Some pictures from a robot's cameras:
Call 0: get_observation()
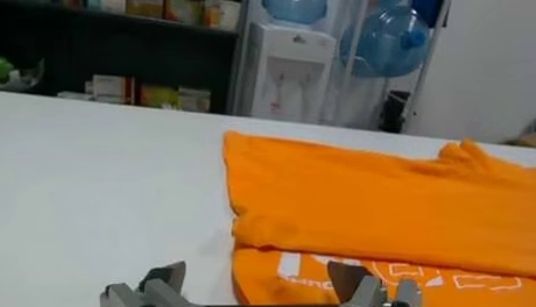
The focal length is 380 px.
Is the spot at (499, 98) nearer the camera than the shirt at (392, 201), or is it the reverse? The shirt at (392, 201)
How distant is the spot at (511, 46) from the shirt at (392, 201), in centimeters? 214.7 cm
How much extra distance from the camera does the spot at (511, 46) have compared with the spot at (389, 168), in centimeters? 163.3 cm
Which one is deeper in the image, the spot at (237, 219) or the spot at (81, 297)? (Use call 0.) The spot at (237, 219)
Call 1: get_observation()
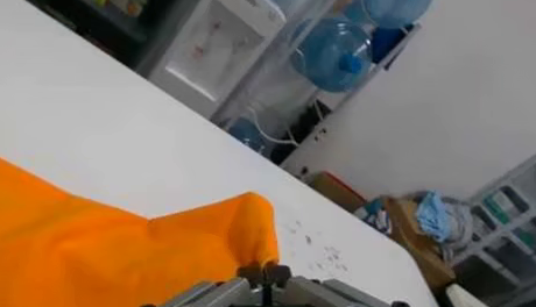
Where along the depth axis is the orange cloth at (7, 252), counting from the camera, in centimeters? 22.7 cm
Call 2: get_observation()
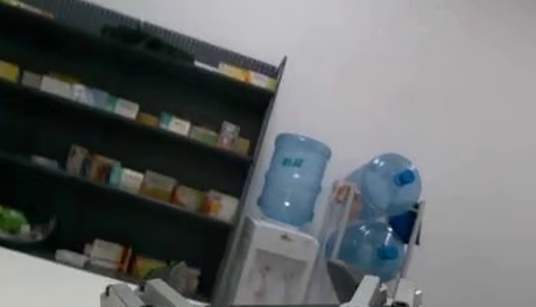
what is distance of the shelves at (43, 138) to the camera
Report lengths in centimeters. 182.7 cm
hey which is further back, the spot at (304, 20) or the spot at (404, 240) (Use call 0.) The spot at (304, 20)
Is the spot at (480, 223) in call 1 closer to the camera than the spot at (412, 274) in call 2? No
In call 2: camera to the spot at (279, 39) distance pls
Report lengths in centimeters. 204.9 cm
